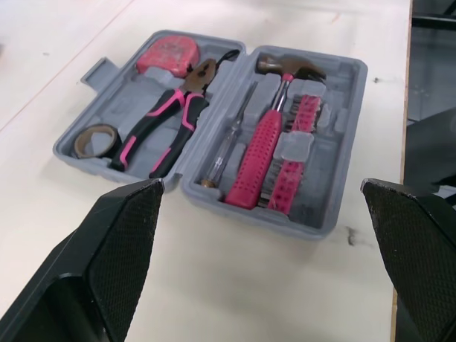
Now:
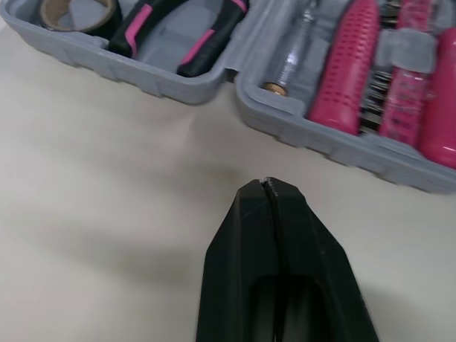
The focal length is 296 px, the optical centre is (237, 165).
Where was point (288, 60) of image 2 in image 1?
[216, 162]
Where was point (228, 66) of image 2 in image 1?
[177, 171]
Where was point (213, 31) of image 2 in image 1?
[170, 149]
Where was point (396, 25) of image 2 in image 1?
[292, 128]
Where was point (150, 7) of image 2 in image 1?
[135, 137]
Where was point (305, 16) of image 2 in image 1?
[232, 128]
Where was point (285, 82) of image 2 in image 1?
[212, 177]
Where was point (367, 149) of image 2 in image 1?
[254, 218]
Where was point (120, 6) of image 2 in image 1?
[119, 136]
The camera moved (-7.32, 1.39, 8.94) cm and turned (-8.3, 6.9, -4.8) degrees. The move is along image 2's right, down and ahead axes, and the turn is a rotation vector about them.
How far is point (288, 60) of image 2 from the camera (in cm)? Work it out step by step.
Same point in image 1: (216, 162)
Lens distortion: small
Without the rotation = (216, 162) rotated by (8.3, -6.9, 4.8) degrees = (181, 115)
Parallax in x = 181 - 288 = -107 px
Pixels from centre = 181 - 237 = -56 px
Depth = (focal length · move right - pixels from centre · move ahead) / parallax = (296 · (-7.32) - (-56) · 8.94) / (-107) = (-2166.72 - (-500.64)) / (-107) = -1666.08 / (-107) = 15.6 cm
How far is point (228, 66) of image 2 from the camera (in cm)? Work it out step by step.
Same point in image 1: (177, 171)
Lens distortion: small
Without the rotation = (177, 171) rotated by (8.3, -6.9, 4.8) degrees = (140, 121)
Parallax in x = 140 - 228 = -88 px
Pixels from centre = 140 - 237 = -97 px
Depth = (focal length · move right - pixels from centre · move ahead) / parallax = (296 · (-7.32) - (-97) · 8.94) / (-88) = (-2166.72 - (-867.18)) / (-88) = -1299.54 / (-88) = 14.8 cm
